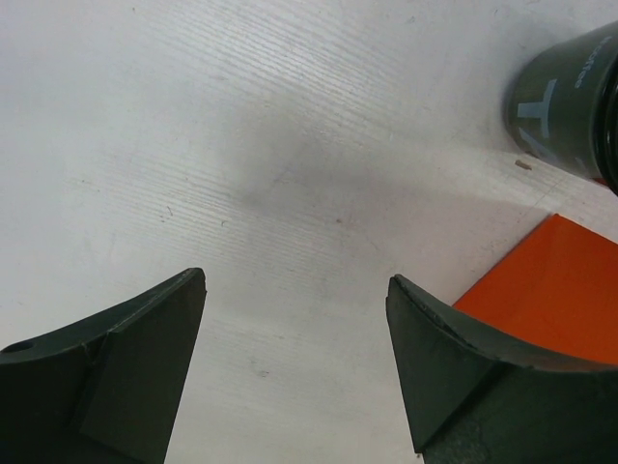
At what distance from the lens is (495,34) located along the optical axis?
0.22 m

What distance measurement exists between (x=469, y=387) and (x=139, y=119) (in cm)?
22.1

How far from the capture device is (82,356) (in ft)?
0.23

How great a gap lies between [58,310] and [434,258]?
262mm

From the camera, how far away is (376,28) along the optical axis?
212 mm

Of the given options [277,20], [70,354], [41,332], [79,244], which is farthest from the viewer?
[41,332]

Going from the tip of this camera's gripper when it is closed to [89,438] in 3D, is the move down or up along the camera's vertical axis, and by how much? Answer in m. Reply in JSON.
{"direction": "down", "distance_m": 0.023}

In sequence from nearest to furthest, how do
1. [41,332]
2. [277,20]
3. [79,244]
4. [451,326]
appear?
[451,326]
[277,20]
[79,244]
[41,332]

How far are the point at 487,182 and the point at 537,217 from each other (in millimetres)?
46

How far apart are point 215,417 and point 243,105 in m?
0.23

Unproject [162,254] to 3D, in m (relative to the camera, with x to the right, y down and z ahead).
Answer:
(-0.095, 0.012, 0.250)

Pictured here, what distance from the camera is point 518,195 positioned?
0.817 ft

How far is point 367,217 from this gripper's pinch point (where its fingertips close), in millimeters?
113

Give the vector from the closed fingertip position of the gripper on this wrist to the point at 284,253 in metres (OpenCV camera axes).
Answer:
(-0.010, -0.006, 0.105)

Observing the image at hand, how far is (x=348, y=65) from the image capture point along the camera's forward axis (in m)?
0.22

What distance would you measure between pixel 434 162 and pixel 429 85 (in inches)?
1.82

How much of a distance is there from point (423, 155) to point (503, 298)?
10.7 centimetres

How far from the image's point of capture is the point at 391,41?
215 millimetres

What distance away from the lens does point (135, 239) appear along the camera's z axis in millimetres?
245

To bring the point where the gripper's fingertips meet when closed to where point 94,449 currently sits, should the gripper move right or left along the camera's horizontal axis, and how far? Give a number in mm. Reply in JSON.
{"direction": "left", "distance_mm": 39}

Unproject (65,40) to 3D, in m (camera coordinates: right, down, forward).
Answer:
(-0.133, -0.108, 0.206)

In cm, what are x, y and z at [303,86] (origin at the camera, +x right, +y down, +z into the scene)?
(-0.2, -8.7, 22.0)

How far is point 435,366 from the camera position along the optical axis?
0.299 feet

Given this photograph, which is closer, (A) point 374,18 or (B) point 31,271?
(A) point 374,18

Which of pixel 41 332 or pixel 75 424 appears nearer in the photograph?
pixel 75 424

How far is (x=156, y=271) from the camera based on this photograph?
0.25 metres
